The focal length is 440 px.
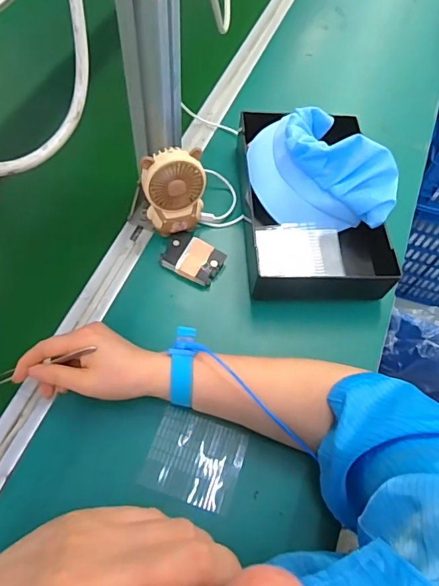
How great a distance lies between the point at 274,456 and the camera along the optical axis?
441mm

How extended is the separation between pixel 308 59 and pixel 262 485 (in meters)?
0.717

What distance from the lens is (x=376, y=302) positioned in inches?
21.52

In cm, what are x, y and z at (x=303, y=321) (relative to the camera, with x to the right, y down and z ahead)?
(10.3, 3.4, 54.0)

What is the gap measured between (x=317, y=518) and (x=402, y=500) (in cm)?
18.6

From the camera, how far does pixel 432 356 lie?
0.702 meters

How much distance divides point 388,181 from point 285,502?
387 millimetres

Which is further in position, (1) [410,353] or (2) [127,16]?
(1) [410,353]

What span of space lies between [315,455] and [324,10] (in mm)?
844

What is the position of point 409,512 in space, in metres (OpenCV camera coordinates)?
(0.108, 0.125, 0.252)

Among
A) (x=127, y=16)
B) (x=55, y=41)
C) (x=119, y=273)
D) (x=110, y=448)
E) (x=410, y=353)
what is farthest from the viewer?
(x=55, y=41)

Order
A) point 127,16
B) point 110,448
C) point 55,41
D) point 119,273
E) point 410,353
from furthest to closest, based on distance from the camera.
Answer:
point 55,41, point 410,353, point 119,273, point 110,448, point 127,16

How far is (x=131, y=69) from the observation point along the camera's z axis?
1.420 feet

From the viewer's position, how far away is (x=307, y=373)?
1.423 ft

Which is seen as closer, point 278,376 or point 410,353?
point 278,376

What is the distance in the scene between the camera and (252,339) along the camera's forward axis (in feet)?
1.689

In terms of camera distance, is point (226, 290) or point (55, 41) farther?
point (55, 41)

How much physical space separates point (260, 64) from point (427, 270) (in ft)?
2.969

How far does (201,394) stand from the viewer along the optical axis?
16.86 inches

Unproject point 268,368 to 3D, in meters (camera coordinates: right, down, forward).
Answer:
(0.048, 0.075, 0.439)

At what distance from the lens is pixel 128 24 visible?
0.393 meters

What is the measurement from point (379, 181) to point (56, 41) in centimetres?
72.6

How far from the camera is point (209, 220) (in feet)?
1.865
